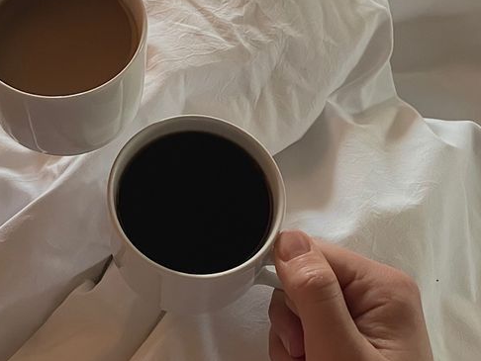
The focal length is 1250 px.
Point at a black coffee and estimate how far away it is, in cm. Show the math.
Position in the image: (194, 203)
Opposite edges: (119, 183), (269, 225)
Size in the image = sqrt((269 - 119)^2 + (225 - 183)^2) = 156 px
Real size: about 7.5 cm
Depth = focal length * real size / size in the image = 1250 * 7.5 / 156 = 60.1 cm
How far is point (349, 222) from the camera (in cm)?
64.4
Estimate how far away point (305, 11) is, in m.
0.661
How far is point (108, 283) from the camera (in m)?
0.635
